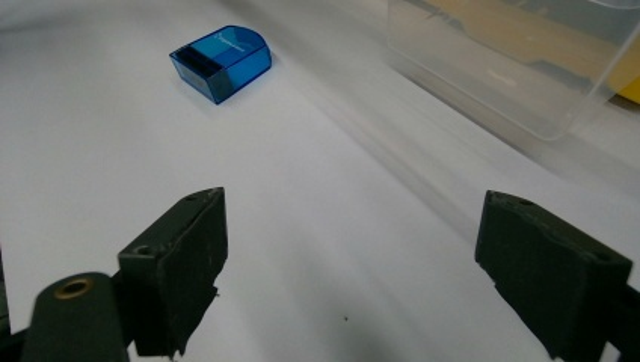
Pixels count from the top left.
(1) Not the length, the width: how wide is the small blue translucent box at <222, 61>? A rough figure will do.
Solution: About 0.06 meters.
